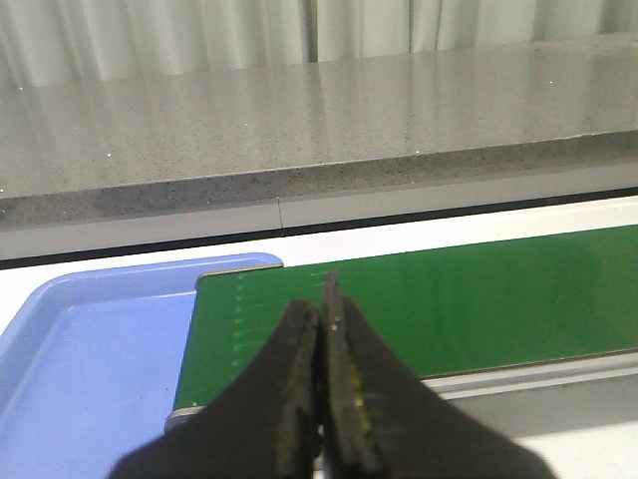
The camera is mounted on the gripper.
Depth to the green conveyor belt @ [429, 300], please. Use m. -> 0.38
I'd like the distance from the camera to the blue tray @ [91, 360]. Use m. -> 0.44
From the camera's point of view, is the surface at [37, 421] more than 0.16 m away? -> Yes
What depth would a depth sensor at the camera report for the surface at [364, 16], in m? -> 0.97
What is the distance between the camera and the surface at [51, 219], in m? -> 0.56
